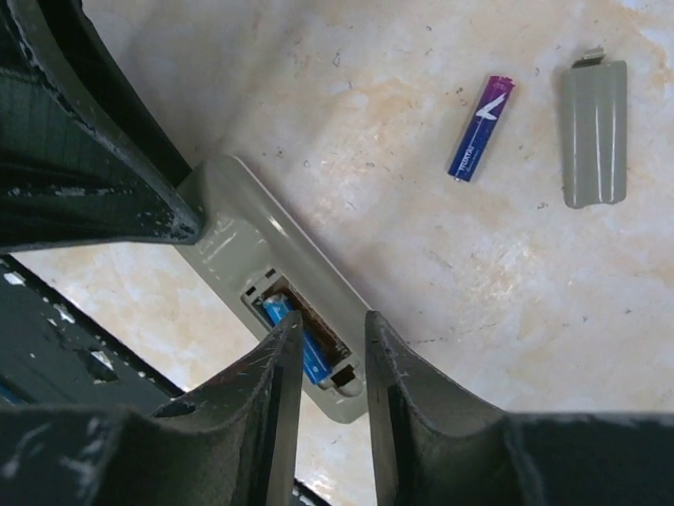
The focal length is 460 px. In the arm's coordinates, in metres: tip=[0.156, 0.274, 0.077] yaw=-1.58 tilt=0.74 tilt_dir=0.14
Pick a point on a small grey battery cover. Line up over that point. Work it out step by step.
Small grey battery cover: at (596, 79)
Spot straight below the gripper: (352, 287)
Gap right in the image ≈ 0.095 m
Gap up in the image ≈ 0.086 m
Image right, in the arm's axes = (cos(yaw), sin(yaw)) = (cos(-1.58), sin(-1.58)) = (-0.009, -1.000)
Image up, in the arm's axes = (-sin(yaw), cos(yaw)) = (1.000, -0.009)
Move = gap right × image right + gap up × image up = 0.095 × (-0.009, -1.000) + 0.086 × (1.000, -0.009) = (0.085, -0.096) m
Target = tip + move = (0.156, 0.274) + (0.085, -0.096) = (0.241, 0.178) m
Distance to move = √(0.085² + (-0.096)²) = 0.128 m
Already lined up (within 0.02 m)? 0.128 ≥ 0.02, so no
